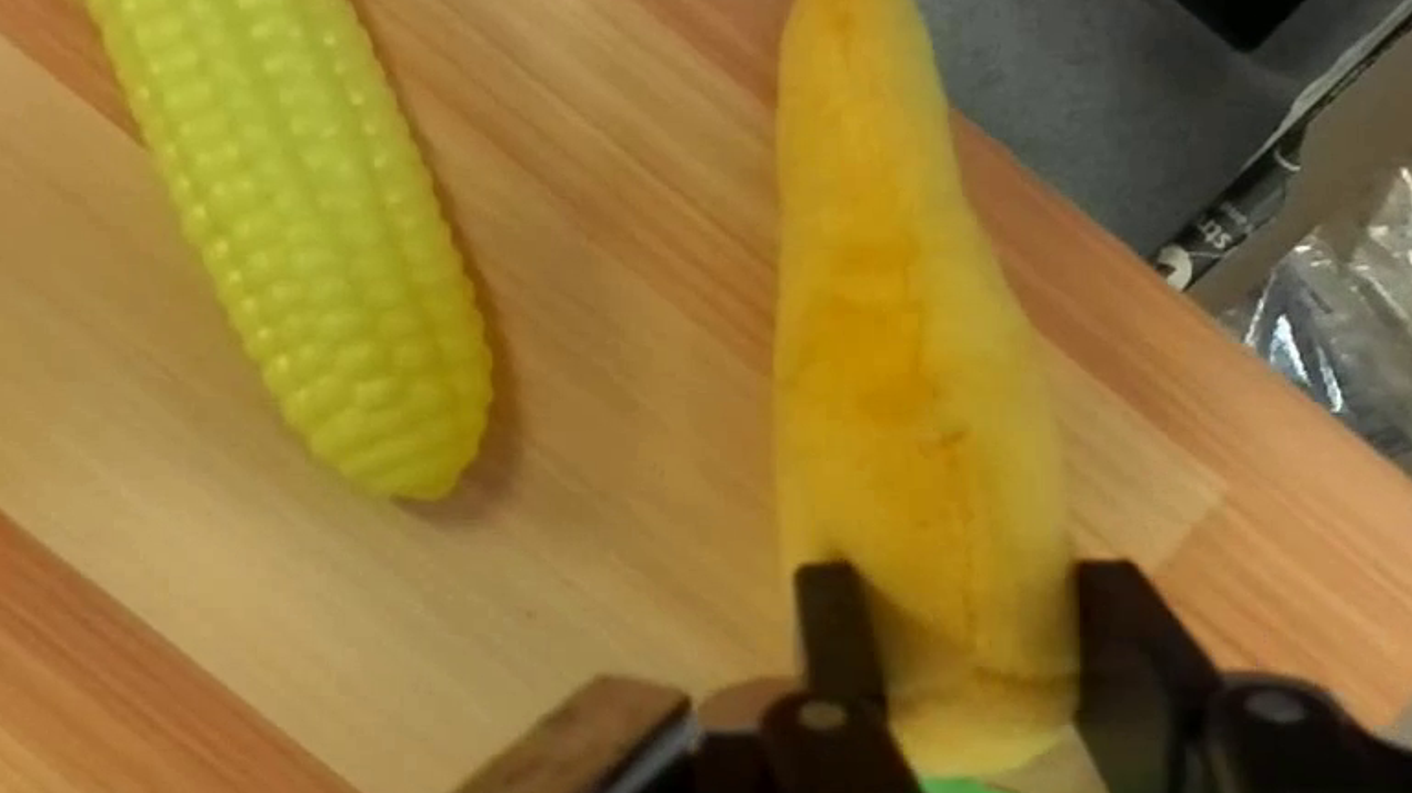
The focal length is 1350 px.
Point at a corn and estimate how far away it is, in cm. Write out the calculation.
Position in the image: (237, 43)
Opposite edges: (179, 211), (401, 113)
Size in pixels = sqrt((401 - 179)^2 + (211 - 113)^2) = 243 px
Actual size ≈ 3.1 cm
Distance from the camera = focal length * actual size / size in pixels = 1350 * 3.1 / 243 = 17.2 cm
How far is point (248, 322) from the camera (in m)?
0.177
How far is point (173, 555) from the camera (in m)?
0.209
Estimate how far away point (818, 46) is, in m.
0.173
